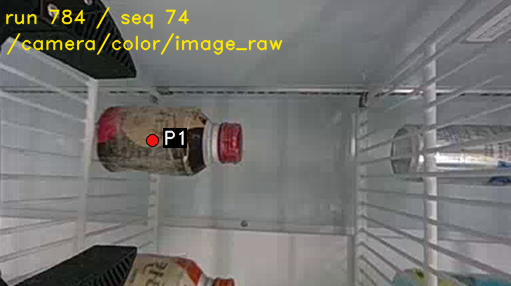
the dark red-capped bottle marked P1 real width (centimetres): 6
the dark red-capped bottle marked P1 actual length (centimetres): 13
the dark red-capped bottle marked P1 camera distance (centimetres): 25
